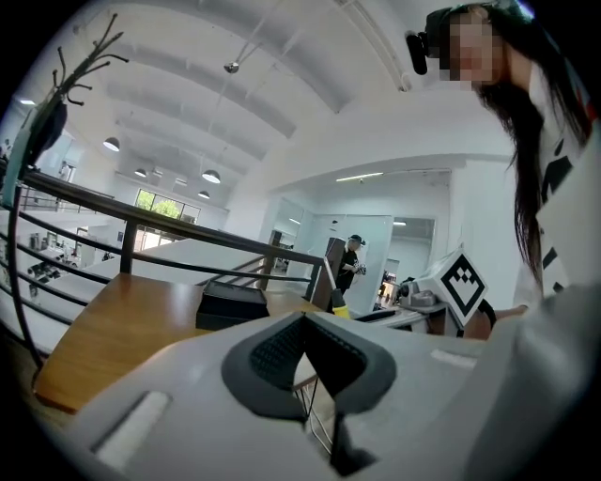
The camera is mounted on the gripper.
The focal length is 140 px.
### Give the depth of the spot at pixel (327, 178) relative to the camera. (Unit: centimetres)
I'd estimate 207.1 centimetres.

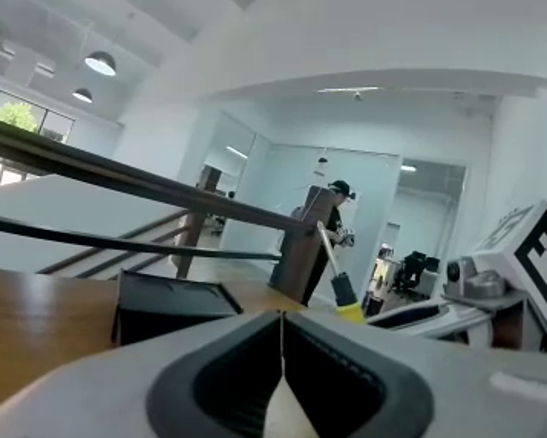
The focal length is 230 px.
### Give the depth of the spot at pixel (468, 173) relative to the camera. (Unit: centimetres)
I'd estimate 238.3 centimetres.

